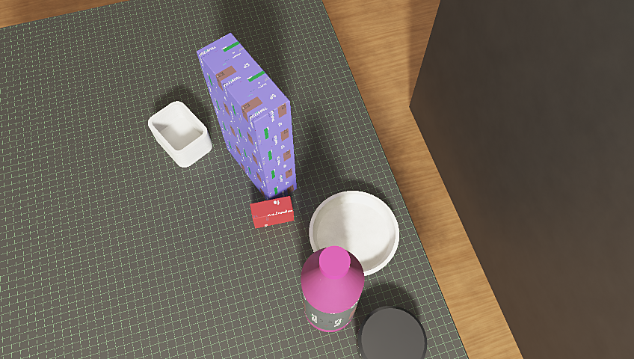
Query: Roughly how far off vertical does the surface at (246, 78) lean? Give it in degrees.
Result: 90
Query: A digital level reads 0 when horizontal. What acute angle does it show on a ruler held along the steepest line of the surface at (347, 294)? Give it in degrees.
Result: 63
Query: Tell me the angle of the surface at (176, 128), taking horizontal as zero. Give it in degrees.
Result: 0
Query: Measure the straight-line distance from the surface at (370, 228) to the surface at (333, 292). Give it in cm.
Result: 21
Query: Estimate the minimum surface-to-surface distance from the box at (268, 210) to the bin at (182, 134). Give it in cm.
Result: 12
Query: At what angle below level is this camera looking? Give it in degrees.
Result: 64
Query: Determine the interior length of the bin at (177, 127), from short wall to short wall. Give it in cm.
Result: 7
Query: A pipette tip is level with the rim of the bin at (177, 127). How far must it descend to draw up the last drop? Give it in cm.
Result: 4
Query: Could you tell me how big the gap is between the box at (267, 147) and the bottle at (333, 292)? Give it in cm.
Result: 13
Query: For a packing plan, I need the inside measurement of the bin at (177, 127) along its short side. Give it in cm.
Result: 5
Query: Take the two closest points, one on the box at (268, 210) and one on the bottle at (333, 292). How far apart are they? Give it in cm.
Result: 10
